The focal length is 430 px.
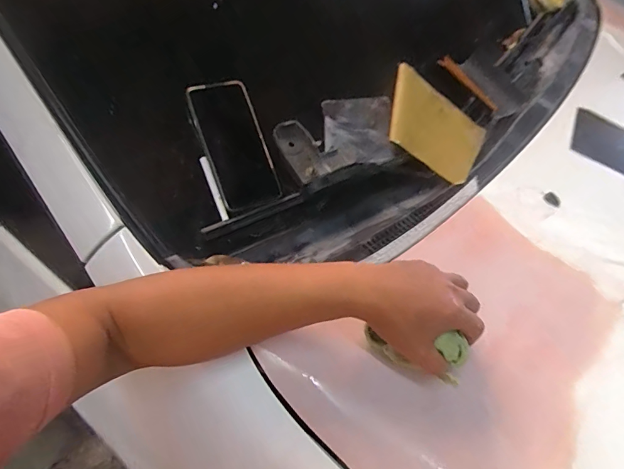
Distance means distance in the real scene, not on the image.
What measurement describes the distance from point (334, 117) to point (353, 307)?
33.4 cm

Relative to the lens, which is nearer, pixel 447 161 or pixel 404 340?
pixel 404 340

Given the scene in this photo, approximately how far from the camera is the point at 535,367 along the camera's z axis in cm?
49.5

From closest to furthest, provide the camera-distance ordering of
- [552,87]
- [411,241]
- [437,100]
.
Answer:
[411,241] < [437,100] < [552,87]

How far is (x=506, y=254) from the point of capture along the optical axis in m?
0.585

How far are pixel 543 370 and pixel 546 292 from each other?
0.354 ft

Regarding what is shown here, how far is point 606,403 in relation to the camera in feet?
1.662

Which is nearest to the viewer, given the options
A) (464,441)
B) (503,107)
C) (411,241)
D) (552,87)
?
(464,441)

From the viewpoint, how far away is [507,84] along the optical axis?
0.827m

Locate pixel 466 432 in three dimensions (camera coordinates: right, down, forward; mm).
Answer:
(166, 212, 463)

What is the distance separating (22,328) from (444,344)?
0.365 meters

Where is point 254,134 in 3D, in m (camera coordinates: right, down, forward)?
(-0.074, -0.128, 0.555)

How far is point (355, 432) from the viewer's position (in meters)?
0.478

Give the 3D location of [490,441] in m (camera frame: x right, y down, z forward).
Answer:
(0.190, 0.219, 0.457)

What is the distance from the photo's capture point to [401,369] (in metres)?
0.477

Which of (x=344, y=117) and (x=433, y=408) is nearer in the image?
(x=433, y=408)

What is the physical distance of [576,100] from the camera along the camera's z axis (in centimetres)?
83.3

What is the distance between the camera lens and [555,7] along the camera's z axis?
3.830 ft

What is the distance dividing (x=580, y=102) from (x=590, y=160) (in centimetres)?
16.7

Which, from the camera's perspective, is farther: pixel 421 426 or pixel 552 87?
pixel 552 87

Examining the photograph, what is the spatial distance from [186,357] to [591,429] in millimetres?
454

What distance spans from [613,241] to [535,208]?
0.395ft

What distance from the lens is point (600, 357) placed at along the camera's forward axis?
0.531 meters
